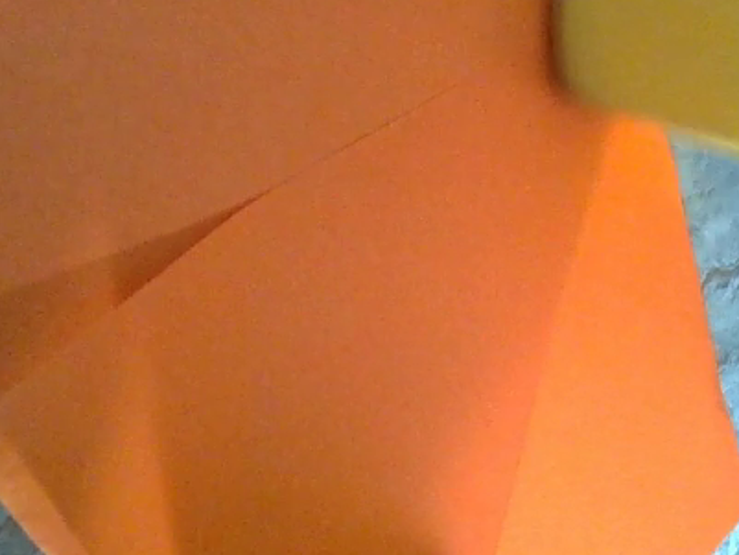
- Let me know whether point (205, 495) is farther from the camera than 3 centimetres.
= yep
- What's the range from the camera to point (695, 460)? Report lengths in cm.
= 12.2
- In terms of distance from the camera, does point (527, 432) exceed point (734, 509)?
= nope
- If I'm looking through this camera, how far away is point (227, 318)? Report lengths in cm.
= 7.2
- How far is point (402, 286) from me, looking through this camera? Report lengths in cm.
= 8.3
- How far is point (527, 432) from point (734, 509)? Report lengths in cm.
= 6.5
